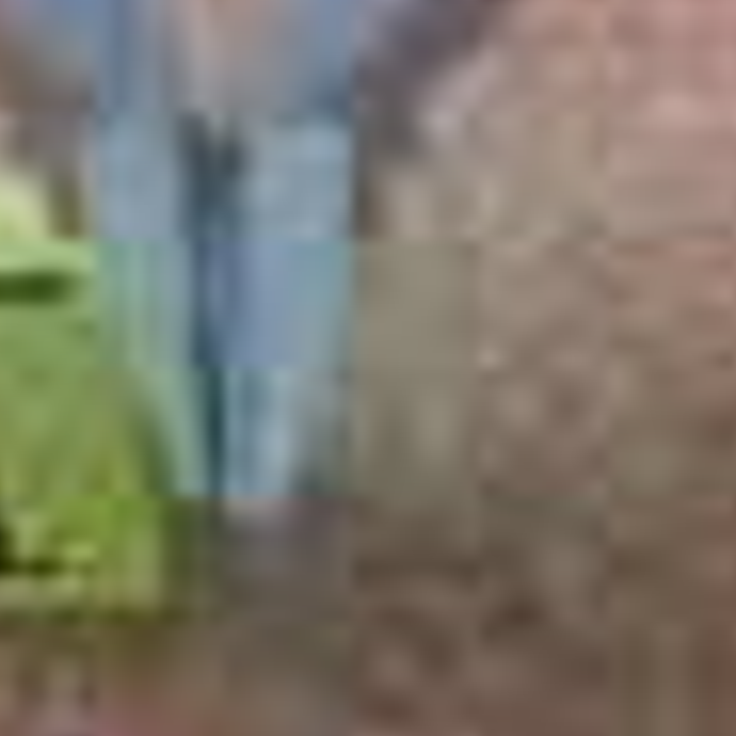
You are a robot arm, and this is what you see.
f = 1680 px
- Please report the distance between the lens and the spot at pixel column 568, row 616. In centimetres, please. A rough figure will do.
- 19 centimetres.
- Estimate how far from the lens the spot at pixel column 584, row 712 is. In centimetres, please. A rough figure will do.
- 18 centimetres.
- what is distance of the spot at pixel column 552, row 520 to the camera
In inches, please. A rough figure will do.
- 8 inches.
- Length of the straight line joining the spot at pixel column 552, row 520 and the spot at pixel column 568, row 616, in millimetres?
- 13 millimetres.
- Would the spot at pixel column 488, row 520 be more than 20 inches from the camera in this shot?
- No.
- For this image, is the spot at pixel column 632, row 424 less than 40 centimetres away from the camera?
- Yes.
